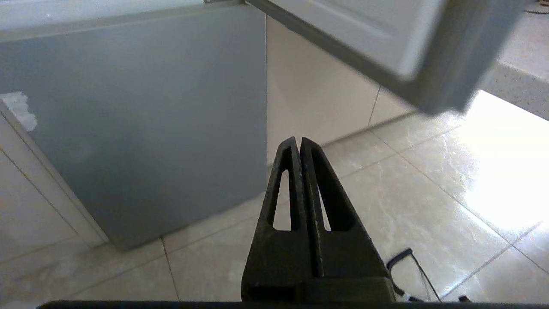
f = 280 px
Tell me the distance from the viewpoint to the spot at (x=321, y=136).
54 in
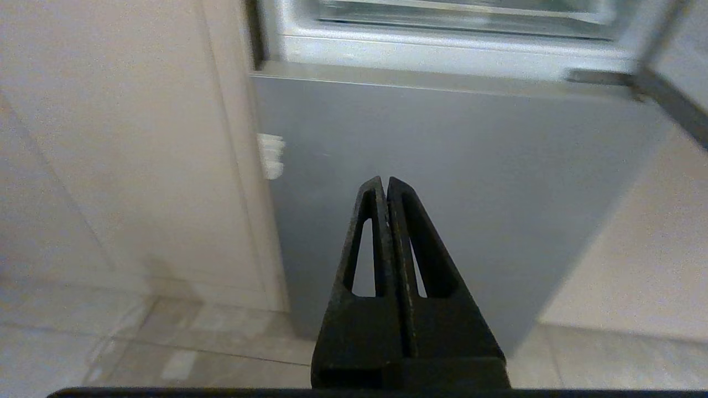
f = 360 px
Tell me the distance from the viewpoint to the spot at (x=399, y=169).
25 in
